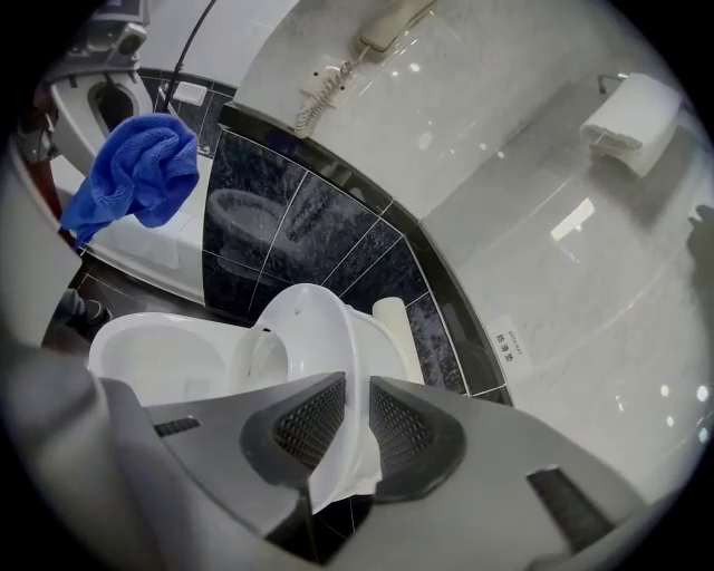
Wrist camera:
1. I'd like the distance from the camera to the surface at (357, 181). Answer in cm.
37.6 cm
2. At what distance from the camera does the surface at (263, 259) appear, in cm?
53.5 cm
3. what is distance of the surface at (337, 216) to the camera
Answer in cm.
45.0 cm
